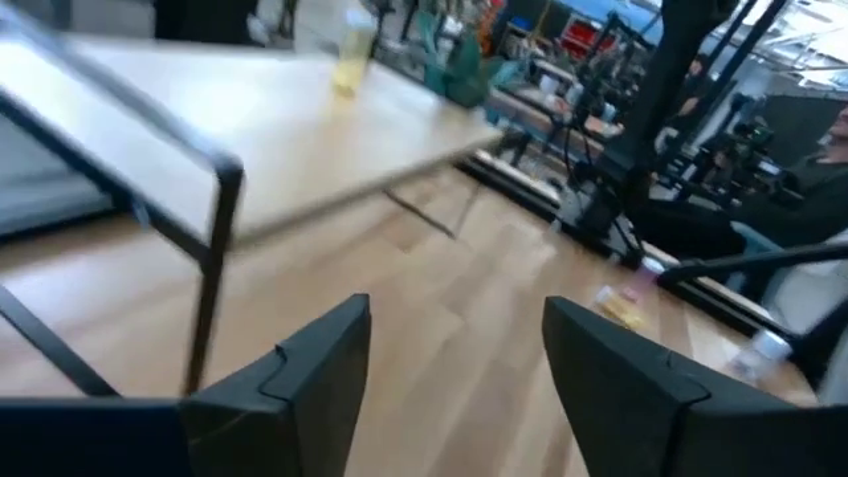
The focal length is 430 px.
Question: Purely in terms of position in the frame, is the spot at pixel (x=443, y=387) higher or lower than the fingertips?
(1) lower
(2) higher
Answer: (1)

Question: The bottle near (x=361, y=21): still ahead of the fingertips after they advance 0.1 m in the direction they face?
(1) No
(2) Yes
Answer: (2)

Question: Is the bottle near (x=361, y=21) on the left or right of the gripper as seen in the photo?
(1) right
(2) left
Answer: (2)

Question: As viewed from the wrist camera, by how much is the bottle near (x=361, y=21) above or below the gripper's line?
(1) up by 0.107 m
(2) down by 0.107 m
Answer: (1)

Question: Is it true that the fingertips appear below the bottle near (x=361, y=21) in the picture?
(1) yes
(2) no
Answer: (1)

